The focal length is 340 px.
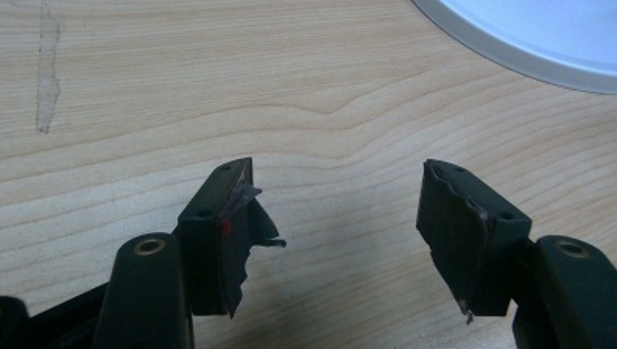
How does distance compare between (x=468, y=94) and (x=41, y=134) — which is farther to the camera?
(x=468, y=94)

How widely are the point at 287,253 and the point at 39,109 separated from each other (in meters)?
0.127

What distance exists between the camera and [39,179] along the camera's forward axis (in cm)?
13.1

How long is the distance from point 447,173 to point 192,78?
12.7cm

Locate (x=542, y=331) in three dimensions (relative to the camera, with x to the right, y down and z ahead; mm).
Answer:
(45, 30, 64)

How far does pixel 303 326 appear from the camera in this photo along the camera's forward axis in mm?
114

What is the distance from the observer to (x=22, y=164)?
0.134 meters

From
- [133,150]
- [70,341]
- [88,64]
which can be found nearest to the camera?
[70,341]

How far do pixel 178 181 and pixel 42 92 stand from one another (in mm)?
81

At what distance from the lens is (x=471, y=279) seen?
0.255 feet

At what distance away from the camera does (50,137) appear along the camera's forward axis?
141mm

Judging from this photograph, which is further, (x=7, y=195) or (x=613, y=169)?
(x=613, y=169)

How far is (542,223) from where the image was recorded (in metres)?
0.141

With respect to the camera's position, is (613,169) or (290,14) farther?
(290,14)

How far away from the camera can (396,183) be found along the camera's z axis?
0.145 m

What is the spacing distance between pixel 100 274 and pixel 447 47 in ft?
0.656

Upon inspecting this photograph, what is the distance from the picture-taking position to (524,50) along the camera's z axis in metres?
0.178

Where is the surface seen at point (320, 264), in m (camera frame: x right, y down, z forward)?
(0.004, 0.033, 0.125)

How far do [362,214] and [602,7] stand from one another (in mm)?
212

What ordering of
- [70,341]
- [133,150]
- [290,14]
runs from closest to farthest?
1. [70,341]
2. [133,150]
3. [290,14]

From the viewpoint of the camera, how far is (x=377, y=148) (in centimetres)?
15.2

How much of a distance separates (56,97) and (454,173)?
16.8 centimetres

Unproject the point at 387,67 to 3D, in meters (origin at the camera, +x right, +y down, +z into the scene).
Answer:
(0.042, -0.056, 0.179)
